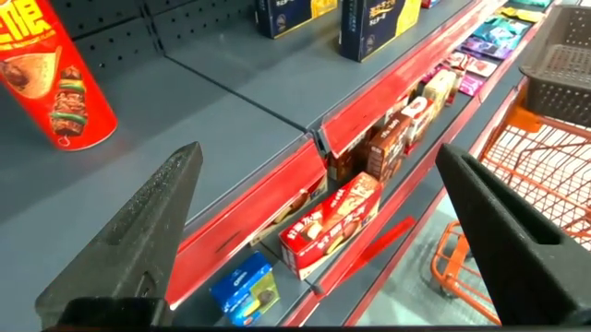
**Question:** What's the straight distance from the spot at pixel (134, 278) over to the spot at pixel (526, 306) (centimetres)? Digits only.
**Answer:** 9.7

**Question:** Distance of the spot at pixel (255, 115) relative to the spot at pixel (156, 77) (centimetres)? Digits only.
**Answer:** 16.1

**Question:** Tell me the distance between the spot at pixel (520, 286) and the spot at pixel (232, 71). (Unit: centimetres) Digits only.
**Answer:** 37.6

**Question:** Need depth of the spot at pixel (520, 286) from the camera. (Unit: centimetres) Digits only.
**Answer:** 7.9

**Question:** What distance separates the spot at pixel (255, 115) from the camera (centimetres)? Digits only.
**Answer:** 33.0

